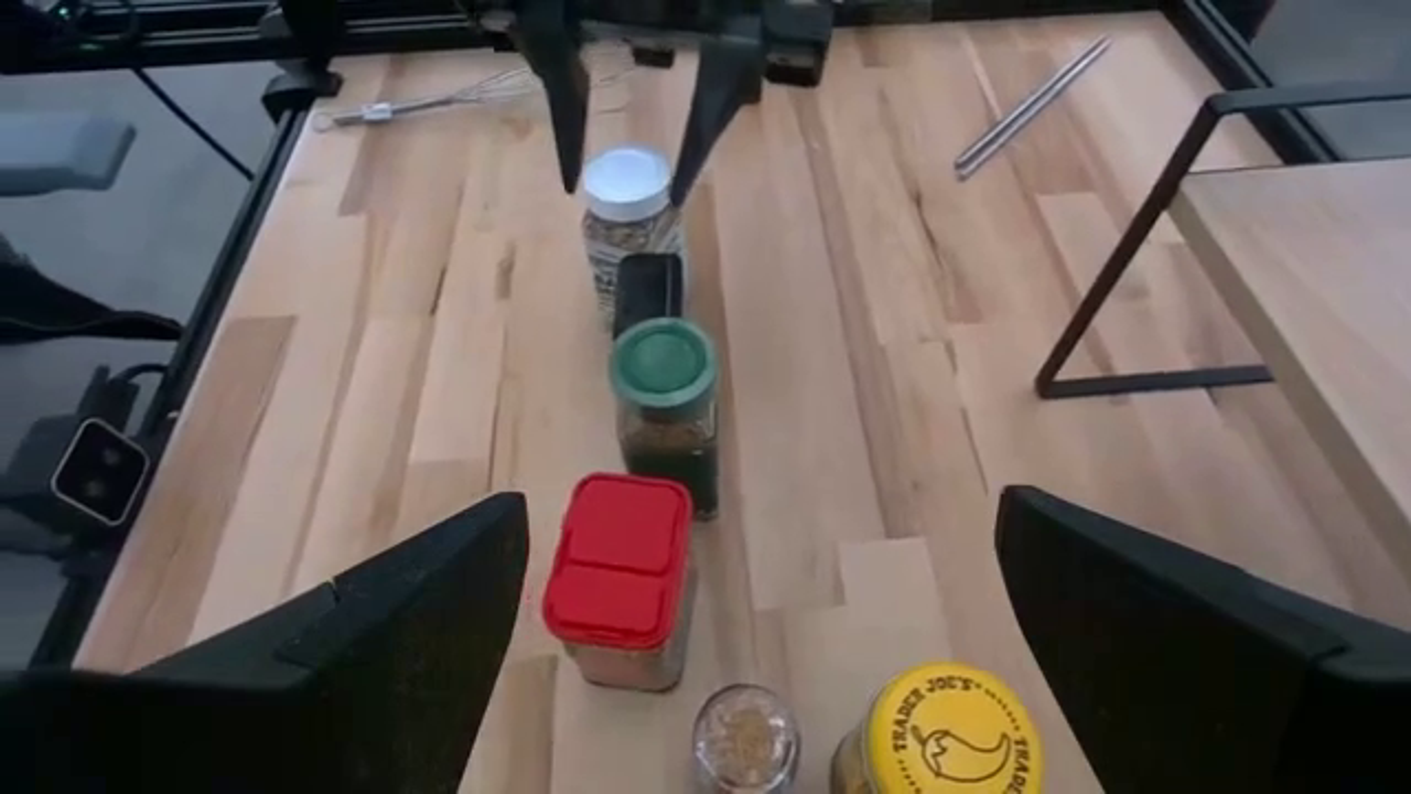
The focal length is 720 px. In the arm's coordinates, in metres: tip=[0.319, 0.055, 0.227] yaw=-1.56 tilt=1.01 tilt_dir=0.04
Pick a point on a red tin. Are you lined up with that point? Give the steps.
Red tin: at (614, 578)
Going straight down, the gripper lands at: (748, 759)
Gap right in the image ≈ -0.047 m
Gap up in the image ≈ 0.056 m
Image right, in the arm's axes = (cos(yaw), sin(yaw)) = (cos(-1.56), sin(-1.56)) = (0.011, -1.000)
Image up, in the arm's axes = (-sin(yaw), cos(yaw)) = (1.000, 0.011)
Move = gap right * image right + gap up * image up = -0.047 * (0.011, -1.000) + 0.056 * (1.000, 0.011) = (0.055, 0.048) m
Target = tip + move = (0.319, 0.055) + (0.055, 0.048) = (0.374, 0.103) m
Length of the move = sqrt(0.055^2 + 0.048^2) = 0.073 m
Lined up (within 0.02 m)? 0.073 >= 0.02, so no
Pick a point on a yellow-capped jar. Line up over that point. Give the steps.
Yellow-capped jar: at (938, 739)
Going straight down, the gripper lands at: (748, 759)
Gap right in the image ≈ 0.053 m
Gap up in the image ≈ -0.005 m (as if seen from straight overhead; perspective puts the point's pixel above the landing spot)
Image right, in the arm's axes = (cos(yaw), sin(yaw)) = (cos(-1.56), sin(-1.56)) = (0.011, -1.000)
Image up, in the arm's axes = (-sin(yaw), cos(yaw)) = (1.000, 0.011)
Move = gap right * image right + gap up * image up = 0.053 * (0.011, -1.000) + (-0.005) * (1.000, 0.011) = (-0.004, -0.053) m
Target = tip + move = (0.319, 0.055) + (-0.004, -0.053) = (0.315, 0.002) m
Length of the move = sqrt((-0.004)^2 + (-0.053)^2) = 0.053 m
Already lined up (within 0.02 m)? 0.053 >= 0.02, so no
